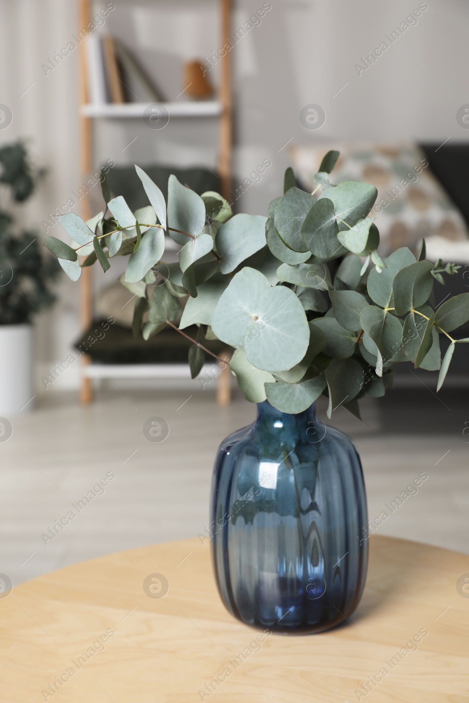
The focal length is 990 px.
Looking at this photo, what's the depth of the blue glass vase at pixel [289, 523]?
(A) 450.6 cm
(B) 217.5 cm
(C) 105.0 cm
(C)

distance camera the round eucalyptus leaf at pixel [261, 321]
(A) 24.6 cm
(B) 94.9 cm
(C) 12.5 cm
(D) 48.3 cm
(B)

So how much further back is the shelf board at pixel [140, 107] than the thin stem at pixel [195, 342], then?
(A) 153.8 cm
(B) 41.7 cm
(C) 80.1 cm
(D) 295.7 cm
(D)

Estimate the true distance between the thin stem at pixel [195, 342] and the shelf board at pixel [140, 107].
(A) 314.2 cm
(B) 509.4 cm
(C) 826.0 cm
(A)

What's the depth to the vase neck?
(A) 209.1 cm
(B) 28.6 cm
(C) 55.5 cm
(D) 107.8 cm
(D)

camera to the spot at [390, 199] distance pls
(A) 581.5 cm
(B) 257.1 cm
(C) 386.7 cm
(C)

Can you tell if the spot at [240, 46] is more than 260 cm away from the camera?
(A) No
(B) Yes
(B)

